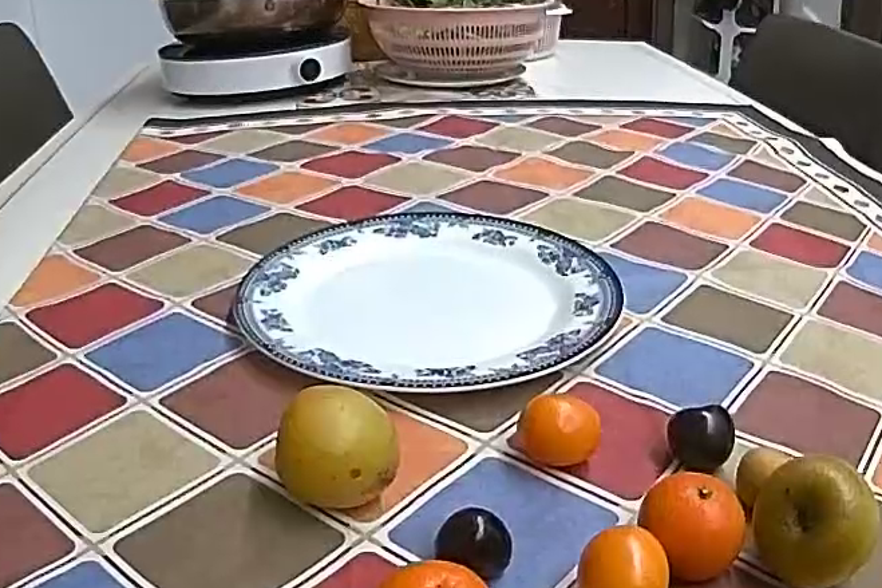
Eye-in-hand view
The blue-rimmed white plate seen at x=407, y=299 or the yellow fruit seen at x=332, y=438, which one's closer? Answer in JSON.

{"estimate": "yellow fruit"}

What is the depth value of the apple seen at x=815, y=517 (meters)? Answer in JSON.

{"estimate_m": 0.246}

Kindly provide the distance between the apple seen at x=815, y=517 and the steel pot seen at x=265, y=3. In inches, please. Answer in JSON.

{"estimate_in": 33.0}

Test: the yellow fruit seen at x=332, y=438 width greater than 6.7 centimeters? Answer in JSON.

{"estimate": false}

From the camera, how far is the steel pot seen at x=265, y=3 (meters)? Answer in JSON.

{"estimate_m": 0.885}

